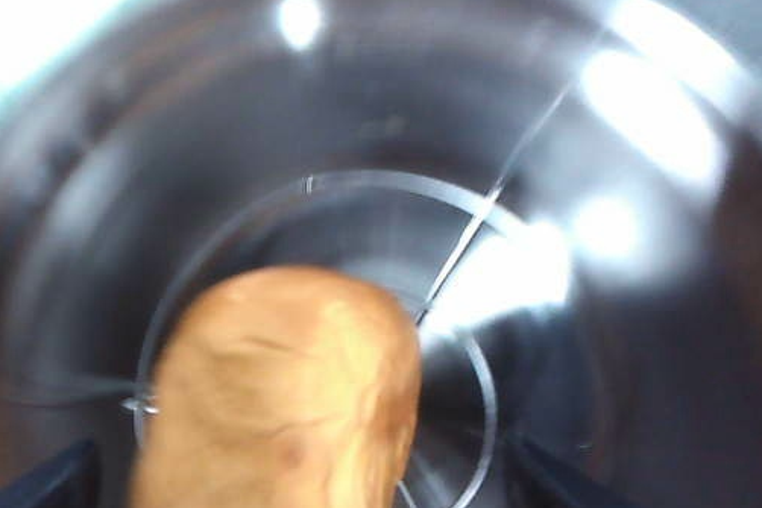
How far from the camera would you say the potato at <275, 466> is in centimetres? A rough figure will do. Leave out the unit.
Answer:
12
